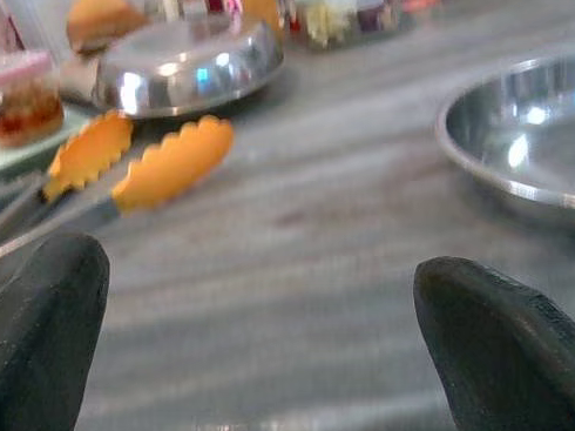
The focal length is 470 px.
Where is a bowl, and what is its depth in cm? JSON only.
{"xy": [220, 64], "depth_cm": 35.2}
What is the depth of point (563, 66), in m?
0.237
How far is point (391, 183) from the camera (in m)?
0.238
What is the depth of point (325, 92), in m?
0.358
